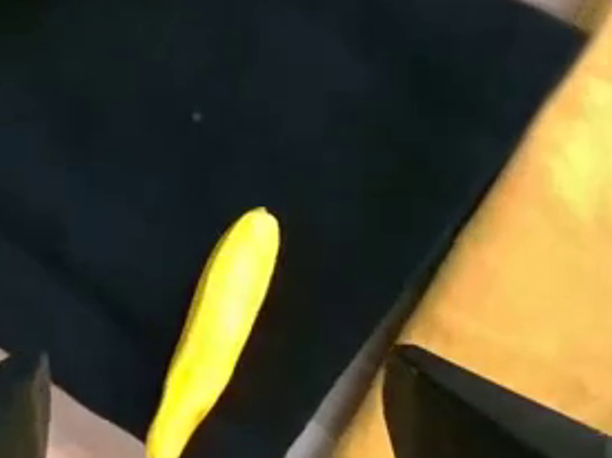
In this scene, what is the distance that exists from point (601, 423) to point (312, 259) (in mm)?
78

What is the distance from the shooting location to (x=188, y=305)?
18.0 centimetres

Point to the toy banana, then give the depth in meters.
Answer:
(212, 336), 0.167 meters

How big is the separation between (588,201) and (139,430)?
0.121 m

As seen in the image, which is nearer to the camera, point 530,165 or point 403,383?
point 403,383

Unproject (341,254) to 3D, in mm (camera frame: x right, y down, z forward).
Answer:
(8, 6, 182)

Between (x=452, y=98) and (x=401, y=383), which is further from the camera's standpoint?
(x=452, y=98)

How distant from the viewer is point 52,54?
0.173 m

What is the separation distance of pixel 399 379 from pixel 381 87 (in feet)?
0.307

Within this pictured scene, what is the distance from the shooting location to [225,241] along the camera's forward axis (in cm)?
17.3

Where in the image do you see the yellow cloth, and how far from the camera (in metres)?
[590,274], 0.185 metres

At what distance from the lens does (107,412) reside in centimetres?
18.0

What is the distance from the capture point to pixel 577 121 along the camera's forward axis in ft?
0.595

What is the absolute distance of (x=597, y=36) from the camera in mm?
180

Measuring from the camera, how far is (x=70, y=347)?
17.7 centimetres

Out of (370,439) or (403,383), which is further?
(370,439)

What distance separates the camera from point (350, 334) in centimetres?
18.3

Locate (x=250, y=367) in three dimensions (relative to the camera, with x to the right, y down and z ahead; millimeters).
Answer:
(-14, 35, 181)
